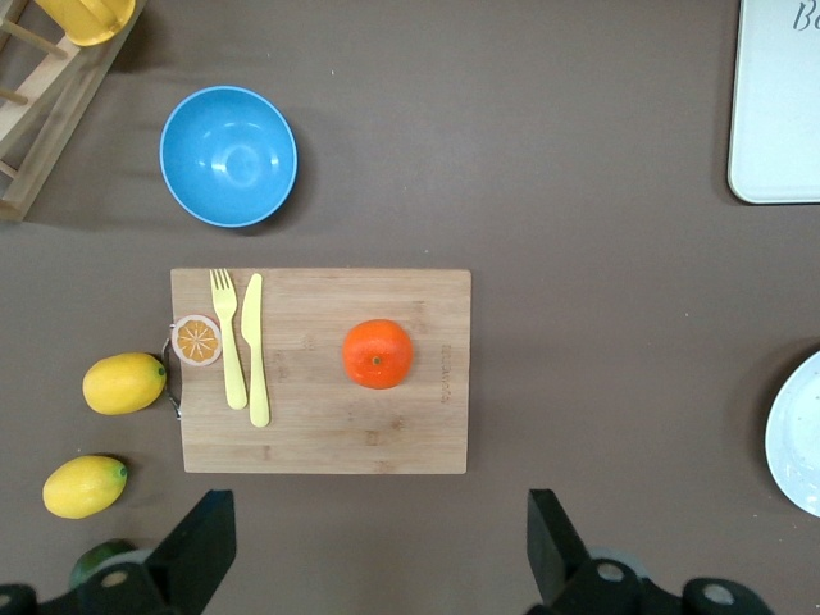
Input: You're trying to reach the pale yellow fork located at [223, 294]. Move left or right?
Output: I'd say left.
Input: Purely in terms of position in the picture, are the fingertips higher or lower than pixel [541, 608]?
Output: In the picture, the fingertips appear higher than pixel [541, 608].
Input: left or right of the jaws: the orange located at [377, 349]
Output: I'm going with left.
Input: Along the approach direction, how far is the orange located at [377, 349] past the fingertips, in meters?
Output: 0.336 meters in the pointing direction.
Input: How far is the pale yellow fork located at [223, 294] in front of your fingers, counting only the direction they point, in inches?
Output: Close to 15.0 inches.
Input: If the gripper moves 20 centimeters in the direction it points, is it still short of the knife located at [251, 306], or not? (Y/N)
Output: Y
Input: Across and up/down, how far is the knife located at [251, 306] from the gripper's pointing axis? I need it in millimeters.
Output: The gripper should go 168 millimeters left and 36 millimeters up.
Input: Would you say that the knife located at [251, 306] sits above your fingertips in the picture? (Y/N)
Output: Y.
